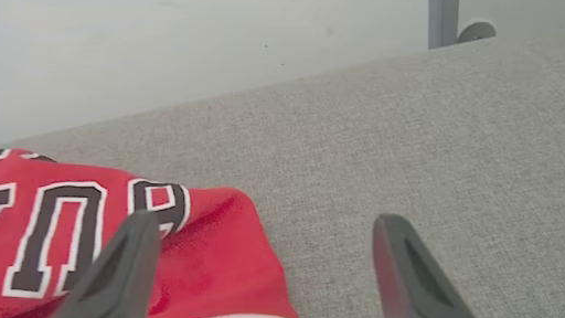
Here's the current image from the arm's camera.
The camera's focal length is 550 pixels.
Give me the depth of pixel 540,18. 62.6 cm.
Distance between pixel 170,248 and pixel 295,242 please 6.6 cm.
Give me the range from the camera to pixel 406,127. 31.1 cm.
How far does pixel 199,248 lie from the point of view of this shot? 21.0 cm.
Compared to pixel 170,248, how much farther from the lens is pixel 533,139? 8.0 cm.
